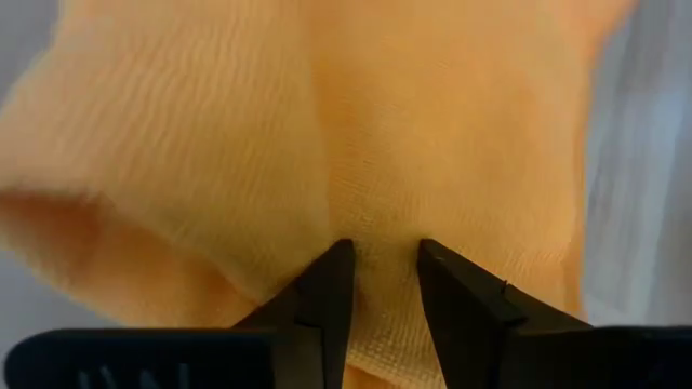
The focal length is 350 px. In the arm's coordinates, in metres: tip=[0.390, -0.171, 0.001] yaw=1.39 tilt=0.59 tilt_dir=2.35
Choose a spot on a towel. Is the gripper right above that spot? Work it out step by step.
Towel: pixel (234, 131)
Going straight down, the gripper lands at: (378, 258)
Offset right in the image ≈ -0.045 m
Offset up in the image ≈ 0.037 m
Image right, in the arm's axes = (cos(yaw), sin(yaw)) = (cos(1.39), sin(1.39)) = (0.180, 0.984)
Image up, in the arm's axes = (-sin(yaw), cos(yaw)) = (-0.984, 0.180)
Move = offset right × image right + offset up × image up = -0.045 × (0.180, 0.984) + 0.037 × (-0.984, 0.180) = (-0.045, -0.038) m
Goal = tip + move = (0.390, -0.171) + (-0.045, -0.038) = (0.345, -0.209) m
Length of the move = √((-0.045)² + (-0.038)²) = 0.059 m
Lined up (within 0.02 m)? 0.059 ≥ 0.02, so no
